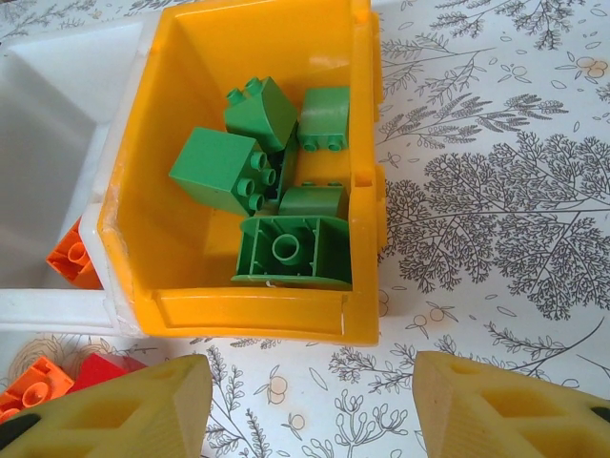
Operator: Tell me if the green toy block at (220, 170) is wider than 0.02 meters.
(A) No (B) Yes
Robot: B
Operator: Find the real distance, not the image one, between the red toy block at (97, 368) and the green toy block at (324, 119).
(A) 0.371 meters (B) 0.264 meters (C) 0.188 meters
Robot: C
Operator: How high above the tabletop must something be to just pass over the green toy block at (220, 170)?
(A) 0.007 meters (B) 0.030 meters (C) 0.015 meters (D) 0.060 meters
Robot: D
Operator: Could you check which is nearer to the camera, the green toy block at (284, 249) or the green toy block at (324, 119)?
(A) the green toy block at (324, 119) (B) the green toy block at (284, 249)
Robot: B
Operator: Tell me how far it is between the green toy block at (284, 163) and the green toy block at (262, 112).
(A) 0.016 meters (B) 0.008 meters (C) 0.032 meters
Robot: C
